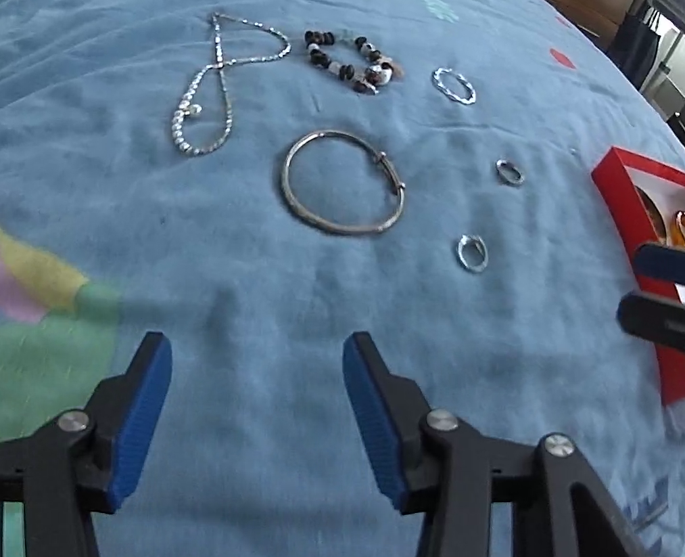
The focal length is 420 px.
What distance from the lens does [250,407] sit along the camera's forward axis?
0.156 meters

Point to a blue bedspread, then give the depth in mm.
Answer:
(60,129), 180 mm

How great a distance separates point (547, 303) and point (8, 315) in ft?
0.894

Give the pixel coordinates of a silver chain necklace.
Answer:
[220,74]

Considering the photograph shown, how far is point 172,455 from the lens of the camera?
0.451ft

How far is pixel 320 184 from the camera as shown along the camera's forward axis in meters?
0.215

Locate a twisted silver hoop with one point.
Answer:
(454, 85)

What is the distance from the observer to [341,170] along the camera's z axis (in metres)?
0.223

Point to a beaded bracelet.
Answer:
(347, 61)

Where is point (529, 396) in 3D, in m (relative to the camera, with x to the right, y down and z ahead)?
(0.097, 0.061, 0.191)

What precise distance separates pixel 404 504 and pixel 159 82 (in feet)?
0.823

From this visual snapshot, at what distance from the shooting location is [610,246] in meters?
0.261

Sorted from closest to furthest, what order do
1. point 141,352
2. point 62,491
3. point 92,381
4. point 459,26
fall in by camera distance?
1. point 62,491
2. point 141,352
3. point 92,381
4. point 459,26

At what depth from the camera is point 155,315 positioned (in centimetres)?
15.8

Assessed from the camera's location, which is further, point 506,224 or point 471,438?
point 506,224

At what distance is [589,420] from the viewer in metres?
0.193

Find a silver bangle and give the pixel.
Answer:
[344,182]

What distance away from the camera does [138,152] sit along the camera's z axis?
0.621 feet

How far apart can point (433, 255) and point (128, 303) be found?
0.150 meters

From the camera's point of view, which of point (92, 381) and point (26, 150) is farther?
point (26, 150)

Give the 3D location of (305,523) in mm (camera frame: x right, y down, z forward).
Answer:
(-9, 95, 140)

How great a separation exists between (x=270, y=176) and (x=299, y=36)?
0.495ft
